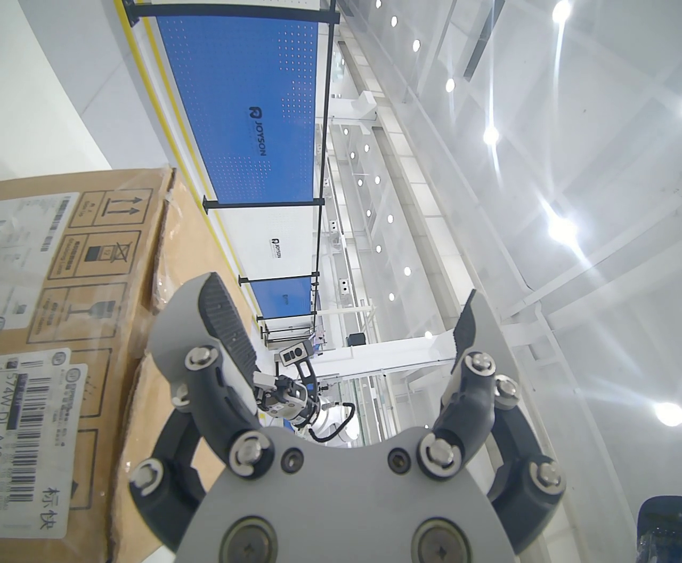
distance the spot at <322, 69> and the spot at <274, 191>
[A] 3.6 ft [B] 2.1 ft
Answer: [A]
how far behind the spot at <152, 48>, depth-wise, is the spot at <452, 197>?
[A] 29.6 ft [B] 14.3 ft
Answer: [B]
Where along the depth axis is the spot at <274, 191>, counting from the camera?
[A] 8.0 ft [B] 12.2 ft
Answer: [A]
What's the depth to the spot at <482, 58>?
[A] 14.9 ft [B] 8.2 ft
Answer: [A]
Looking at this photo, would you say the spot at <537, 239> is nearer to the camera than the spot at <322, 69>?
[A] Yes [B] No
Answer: [B]
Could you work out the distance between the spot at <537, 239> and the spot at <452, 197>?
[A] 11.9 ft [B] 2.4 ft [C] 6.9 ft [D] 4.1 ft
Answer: [C]
